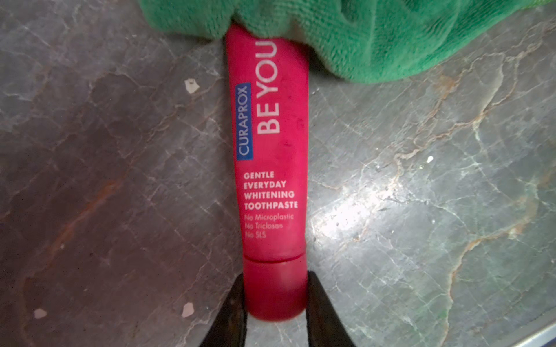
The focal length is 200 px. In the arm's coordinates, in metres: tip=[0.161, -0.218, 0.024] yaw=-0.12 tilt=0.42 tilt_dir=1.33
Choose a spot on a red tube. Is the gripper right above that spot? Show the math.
Red tube: at (270, 150)
Going straight down, the gripper lands at: (276, 282)
Error right in the picture: about -0.003 m
Error up in the picture: about 0.059 m
Picture right, in the arm's axes = (cos(yaw), sin(yaw)) = (cos(-0.12), sin(-0.12)) = (0.993, -0.120)
Picture up, in the arm's axes = (-sin(yaw), cos(yaw)) = (0.120, 0.993)
Move = error right * picture right + error up * picture up = -0.003 * (0.993, -0.120) + 0.059 * (0.120, 0.993) = (0.004, 0.059) m
Goal = tip + move = (0.161, -0.218) + (0.004, 0.059) = (0.165, -0.159) m
Length of the move = sqrt(0.004^2 + 0.059^2) = 0.059 m
Lined up (within 0.02 m)? 0.059 >= 0.02, so no
